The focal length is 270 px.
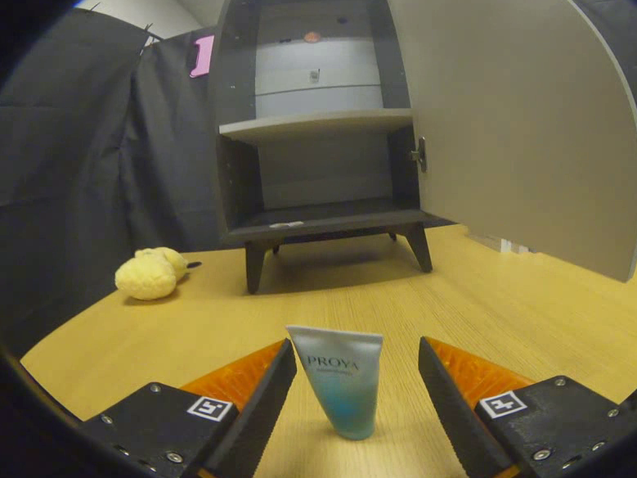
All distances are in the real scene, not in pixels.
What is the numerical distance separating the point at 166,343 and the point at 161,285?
160 millimetres

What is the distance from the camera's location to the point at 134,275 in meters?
0.420

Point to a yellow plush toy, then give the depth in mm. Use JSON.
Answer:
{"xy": [149, 274], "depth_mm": 430}

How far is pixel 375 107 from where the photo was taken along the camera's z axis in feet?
2.031

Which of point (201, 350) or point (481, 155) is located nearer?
point (481, 155)

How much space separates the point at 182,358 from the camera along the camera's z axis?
28.3cm

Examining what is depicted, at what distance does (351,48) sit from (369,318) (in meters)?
0.776

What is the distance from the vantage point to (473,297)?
0.345m

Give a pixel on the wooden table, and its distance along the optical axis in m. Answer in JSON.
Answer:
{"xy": [525, 309], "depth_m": 0.276}

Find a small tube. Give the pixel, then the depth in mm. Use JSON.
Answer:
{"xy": [343, 379], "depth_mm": 124}

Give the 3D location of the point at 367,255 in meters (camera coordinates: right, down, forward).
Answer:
(0.110, 0.044, 0.597)

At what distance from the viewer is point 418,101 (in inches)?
13.71

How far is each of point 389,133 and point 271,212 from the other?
341mm

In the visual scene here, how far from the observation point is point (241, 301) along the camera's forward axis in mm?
440

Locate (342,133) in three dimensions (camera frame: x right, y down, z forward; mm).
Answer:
(44, -255, 522)

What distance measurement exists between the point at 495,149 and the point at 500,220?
8.3cm

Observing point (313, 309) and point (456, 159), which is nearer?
point (456, 159)

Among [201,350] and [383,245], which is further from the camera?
[383,245]

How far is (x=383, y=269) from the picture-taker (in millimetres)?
506

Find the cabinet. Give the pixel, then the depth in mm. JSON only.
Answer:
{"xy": [320, 121], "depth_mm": 395}

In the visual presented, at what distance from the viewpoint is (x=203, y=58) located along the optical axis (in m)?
0.853
